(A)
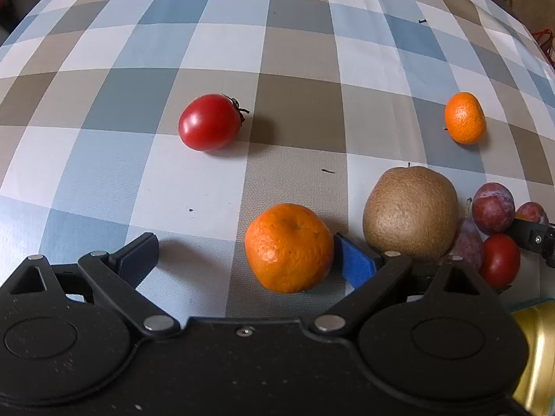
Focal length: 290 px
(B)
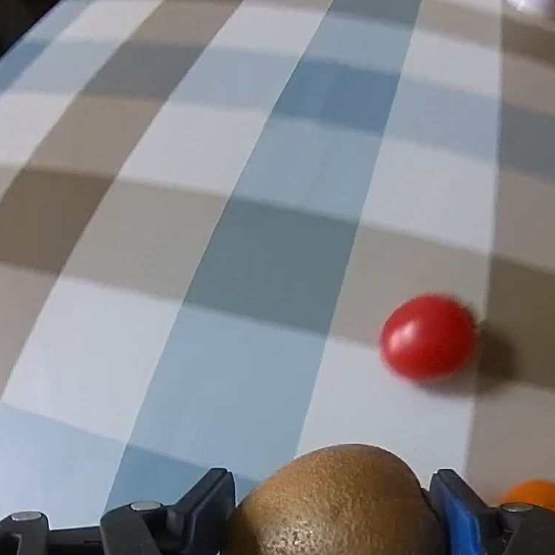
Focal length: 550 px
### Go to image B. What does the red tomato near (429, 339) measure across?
3.9 cm

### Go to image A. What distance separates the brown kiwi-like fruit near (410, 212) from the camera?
12.2 cm

